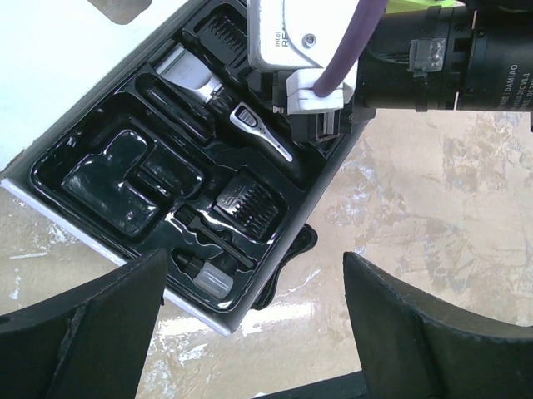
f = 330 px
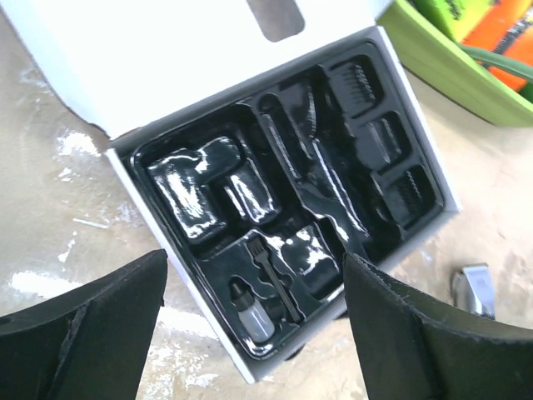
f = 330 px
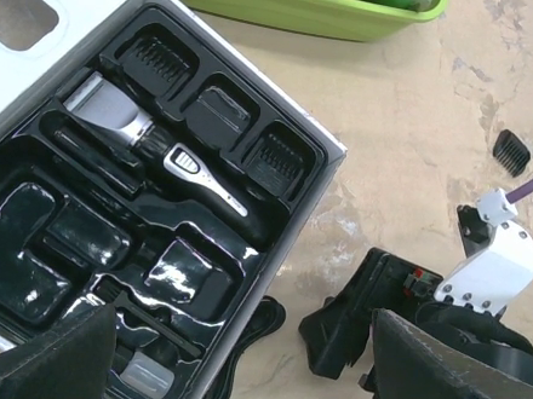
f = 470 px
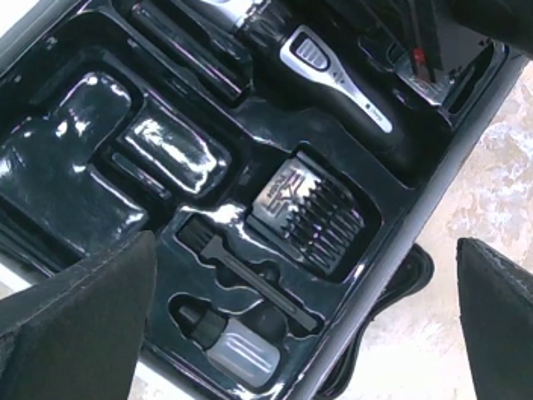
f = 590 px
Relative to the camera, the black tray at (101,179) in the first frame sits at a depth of 11.3 inches.
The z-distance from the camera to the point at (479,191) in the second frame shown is 17.3 inches.
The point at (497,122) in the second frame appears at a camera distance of 16.8 inches.
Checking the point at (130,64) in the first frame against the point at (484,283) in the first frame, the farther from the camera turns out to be the point at (484,283) in the first frame.
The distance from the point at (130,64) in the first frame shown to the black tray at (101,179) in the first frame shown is 4.1 inches.
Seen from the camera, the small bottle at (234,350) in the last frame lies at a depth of 11.3 inches.
